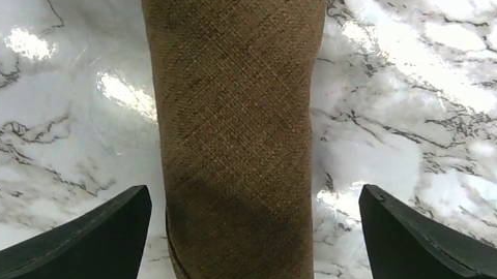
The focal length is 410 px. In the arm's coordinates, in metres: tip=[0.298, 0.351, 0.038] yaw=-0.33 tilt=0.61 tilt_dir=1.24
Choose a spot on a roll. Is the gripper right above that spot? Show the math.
Roll: pixel (236, 130)
Where the gripper would land: (253, 196)
Gap right in the image ≈ -0.003 m
Gap up in the image ≈ 0.028 m
Image right, in the arm's axes = (cos(yaw), sin(yaw)) = (cos(-0.33), sin(-0.33)) = (0.946, -0.324)
Image up, in the arm's axes = (-sin(yaw), cos(yaw)) = (0.324, 0.946)
Move = gap right * image right + gap up * image up = -0.003 * (0.946, -0.324) + 0.028 * (0.324, 0.946) = (0.006, 0.027) m
Target = tip + move = (0.298, 0.351) + (0.006, 0.027) = (0.304, 0.378) m
Length of the move = sqrt(0.006^2 + 0.027^2) = 0.028 m
Lined up (within 0.02 m)? 0.028 >= 0.02, so no
